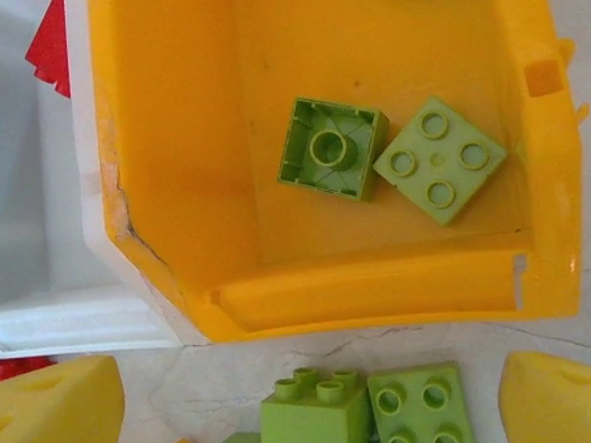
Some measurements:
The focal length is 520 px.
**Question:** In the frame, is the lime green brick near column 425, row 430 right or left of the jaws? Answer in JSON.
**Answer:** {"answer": "right"}

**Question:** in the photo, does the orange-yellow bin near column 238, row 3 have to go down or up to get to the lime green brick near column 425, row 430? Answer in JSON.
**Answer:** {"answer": "down"}

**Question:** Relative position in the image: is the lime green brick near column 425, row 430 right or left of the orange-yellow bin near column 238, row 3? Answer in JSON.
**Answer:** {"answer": "right"}

